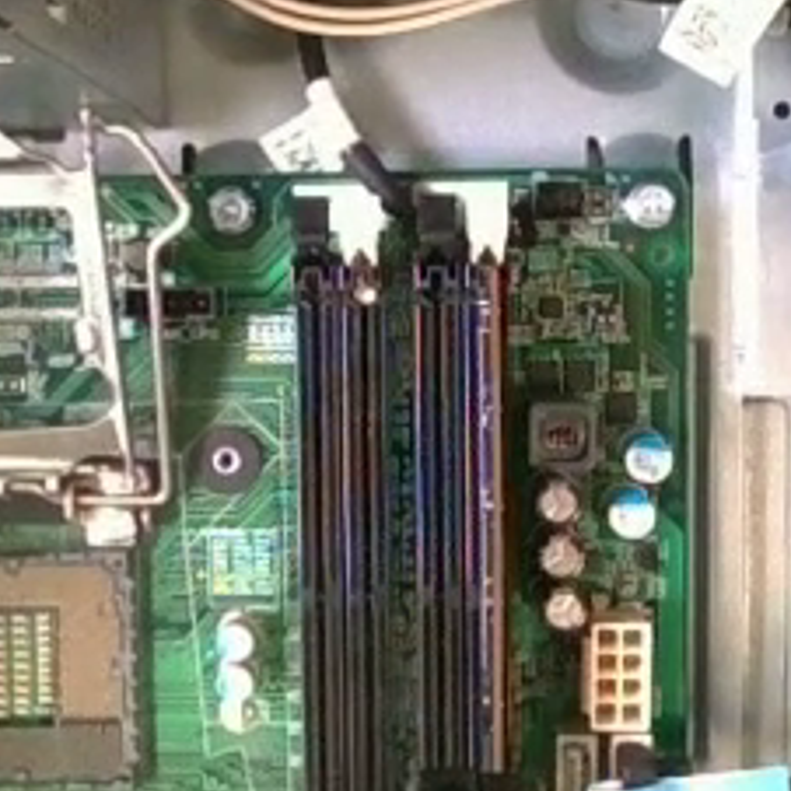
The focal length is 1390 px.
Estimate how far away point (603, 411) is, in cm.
24.0
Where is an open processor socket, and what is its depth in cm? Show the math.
Location: (5, 670)
Edge pixels: (24, 558), (24, 782)
Apparent size = 782 - 558 = 224 px
Physical size ≈ 4.0 cm
Depth = focal length · physical size / apparent size = 1390 · 4.0 / 224 = 24.8 cm
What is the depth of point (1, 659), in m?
0.25
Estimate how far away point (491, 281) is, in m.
0.23
